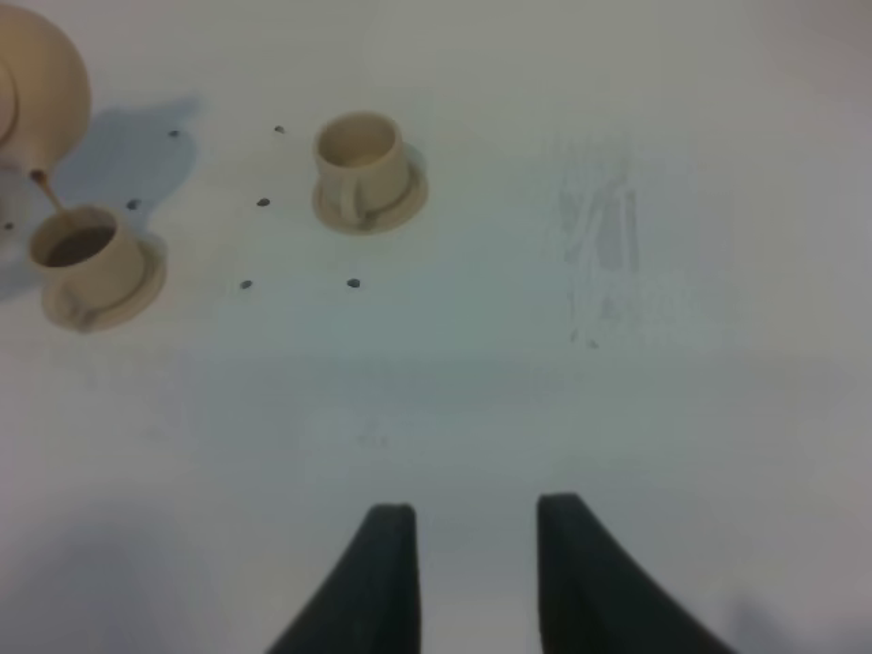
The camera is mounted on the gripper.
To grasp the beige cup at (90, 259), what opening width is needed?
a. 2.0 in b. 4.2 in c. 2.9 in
a
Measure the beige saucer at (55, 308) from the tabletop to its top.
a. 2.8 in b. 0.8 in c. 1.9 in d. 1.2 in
d
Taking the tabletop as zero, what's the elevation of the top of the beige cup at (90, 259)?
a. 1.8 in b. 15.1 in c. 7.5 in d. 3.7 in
a
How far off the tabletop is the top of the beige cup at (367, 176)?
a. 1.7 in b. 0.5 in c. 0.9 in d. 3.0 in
a
